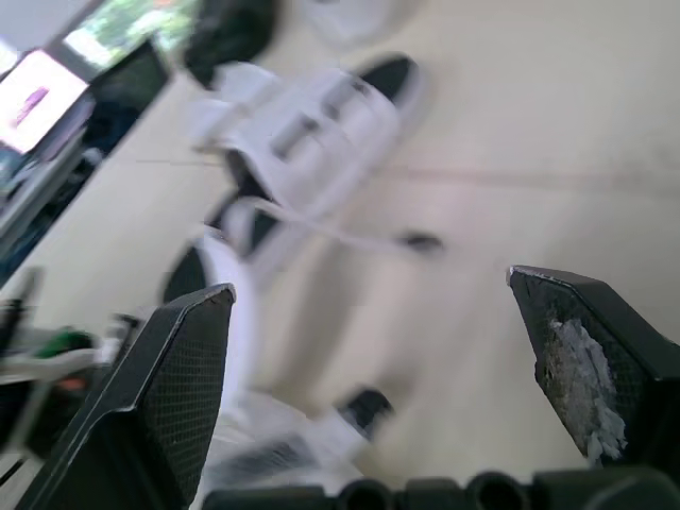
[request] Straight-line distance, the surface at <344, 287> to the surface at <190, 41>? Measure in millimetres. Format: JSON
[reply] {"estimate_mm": 449}
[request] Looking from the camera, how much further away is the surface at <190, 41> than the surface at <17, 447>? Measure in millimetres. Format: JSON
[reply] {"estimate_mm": 298}
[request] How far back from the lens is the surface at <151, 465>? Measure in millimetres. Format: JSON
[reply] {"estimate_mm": 61}
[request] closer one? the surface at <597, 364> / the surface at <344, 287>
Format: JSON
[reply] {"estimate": "surface at <597, 364>"}
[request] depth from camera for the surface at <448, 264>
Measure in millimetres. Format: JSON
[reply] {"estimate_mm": 209}
